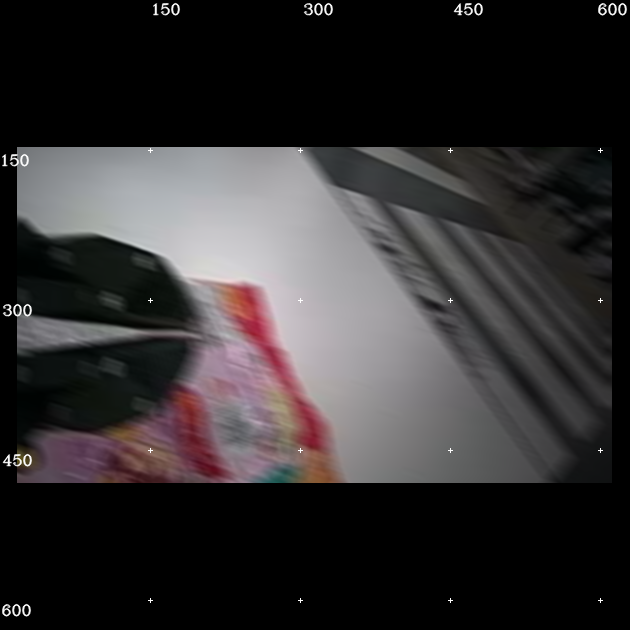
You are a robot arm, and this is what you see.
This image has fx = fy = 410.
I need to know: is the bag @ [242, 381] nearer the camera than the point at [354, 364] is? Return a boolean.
true
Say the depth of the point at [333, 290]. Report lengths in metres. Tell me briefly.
0.473m or so.
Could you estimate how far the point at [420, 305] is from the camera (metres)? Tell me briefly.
2.485m, roughly.
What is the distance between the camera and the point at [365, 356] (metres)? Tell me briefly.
Maybe 0.421m.
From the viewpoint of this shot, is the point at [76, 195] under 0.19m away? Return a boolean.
false
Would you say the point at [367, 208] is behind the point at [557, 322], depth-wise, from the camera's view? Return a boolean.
false
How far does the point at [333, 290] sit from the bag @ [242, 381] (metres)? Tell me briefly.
Roughly 0.250m in a straight line.
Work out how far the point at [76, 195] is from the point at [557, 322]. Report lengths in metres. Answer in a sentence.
That's roughly 4.669m.
